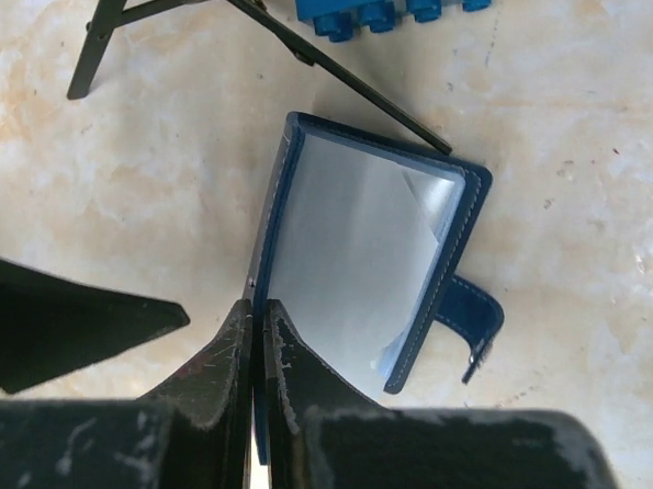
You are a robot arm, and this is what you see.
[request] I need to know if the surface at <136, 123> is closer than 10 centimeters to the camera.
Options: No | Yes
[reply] No
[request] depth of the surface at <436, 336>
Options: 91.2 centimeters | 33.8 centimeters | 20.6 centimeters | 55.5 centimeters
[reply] 20.6 centimeters
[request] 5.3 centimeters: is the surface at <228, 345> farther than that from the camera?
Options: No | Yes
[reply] Yes
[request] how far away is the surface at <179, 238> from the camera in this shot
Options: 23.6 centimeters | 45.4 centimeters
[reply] 23.6 centimeters
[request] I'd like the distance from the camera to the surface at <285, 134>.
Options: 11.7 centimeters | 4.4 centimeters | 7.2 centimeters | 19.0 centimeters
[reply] 19.0 centimeters
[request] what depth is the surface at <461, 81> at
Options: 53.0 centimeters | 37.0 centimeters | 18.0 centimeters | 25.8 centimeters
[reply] 18.0 centimeters
